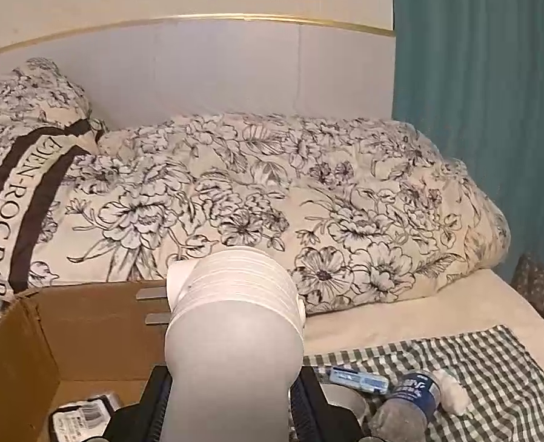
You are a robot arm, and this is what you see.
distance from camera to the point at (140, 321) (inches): 15
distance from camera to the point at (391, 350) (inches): 20
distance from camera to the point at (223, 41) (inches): 44
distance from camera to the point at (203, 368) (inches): 3
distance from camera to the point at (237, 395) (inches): 3
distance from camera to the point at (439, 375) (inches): 16
